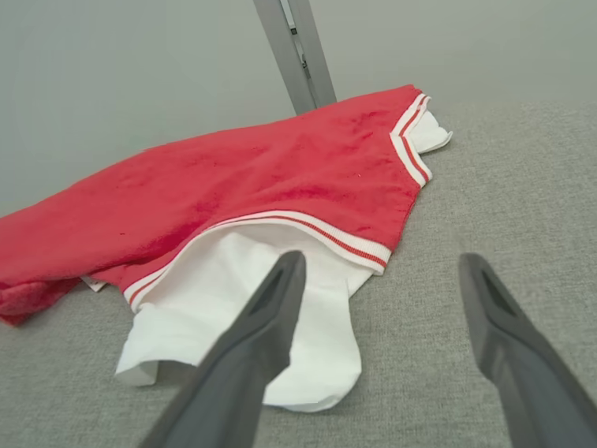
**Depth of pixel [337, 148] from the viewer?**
28.4 cm

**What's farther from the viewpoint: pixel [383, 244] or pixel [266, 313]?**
Pixel [383, 244]

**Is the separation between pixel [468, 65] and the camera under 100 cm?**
Yes

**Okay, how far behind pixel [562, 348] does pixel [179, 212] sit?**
13.9 cm

